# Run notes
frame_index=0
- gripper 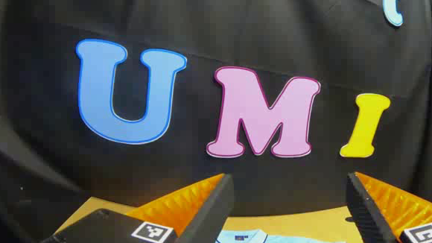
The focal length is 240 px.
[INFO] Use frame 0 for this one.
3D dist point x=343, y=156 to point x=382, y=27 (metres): 0.611
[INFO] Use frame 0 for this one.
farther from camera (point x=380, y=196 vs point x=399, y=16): point x=399, y=16
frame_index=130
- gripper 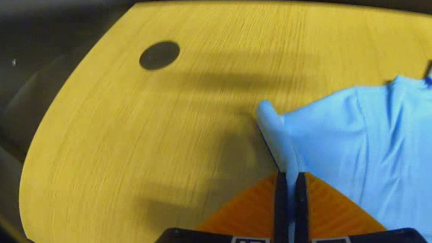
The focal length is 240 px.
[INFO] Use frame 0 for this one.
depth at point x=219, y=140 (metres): 0.735
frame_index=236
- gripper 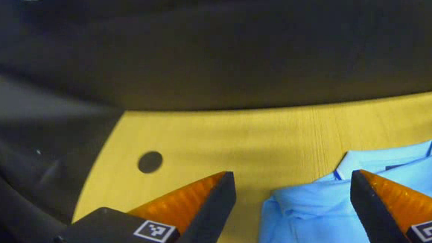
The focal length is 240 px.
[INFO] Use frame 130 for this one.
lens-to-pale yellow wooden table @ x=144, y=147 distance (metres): 0.220
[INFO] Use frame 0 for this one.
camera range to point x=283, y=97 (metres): 0.728
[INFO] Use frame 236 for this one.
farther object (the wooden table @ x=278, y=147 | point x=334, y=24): wooden table @ x=278, y=147
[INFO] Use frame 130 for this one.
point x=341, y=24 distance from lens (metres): 0.251
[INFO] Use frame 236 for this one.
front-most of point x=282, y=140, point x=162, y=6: point x=162, y=6
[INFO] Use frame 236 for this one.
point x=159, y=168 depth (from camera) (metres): 0.414
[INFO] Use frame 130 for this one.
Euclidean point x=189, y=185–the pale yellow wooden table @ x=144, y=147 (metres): 0.058
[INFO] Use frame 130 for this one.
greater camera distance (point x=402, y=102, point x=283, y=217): point x=402, y=102
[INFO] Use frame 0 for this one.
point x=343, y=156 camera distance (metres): 0.814
